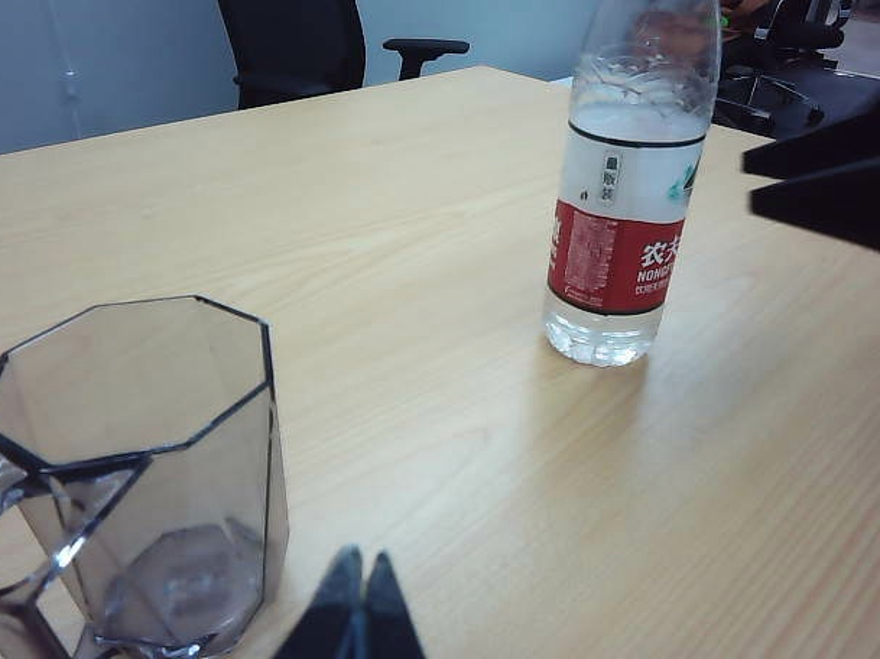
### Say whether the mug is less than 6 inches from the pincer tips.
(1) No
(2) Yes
(2) Yes

